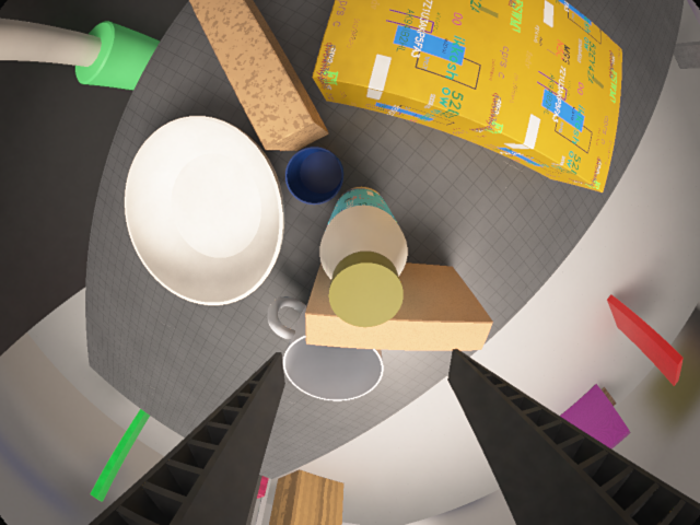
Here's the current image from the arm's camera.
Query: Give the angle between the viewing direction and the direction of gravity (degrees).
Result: 23°
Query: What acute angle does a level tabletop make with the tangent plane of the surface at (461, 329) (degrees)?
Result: 0°
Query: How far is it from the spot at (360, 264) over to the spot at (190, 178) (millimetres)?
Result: 231 mm
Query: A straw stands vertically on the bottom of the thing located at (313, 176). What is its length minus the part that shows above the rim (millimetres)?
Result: 41 mm
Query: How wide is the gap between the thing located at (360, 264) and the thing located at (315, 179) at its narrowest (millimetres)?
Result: 6 mm
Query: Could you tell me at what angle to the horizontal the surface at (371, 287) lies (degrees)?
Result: 0°
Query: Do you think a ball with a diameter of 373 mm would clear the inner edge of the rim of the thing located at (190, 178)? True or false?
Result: false
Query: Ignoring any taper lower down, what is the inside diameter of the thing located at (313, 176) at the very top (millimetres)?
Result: 43 mm
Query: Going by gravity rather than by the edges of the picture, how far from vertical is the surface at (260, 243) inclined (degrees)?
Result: 54°
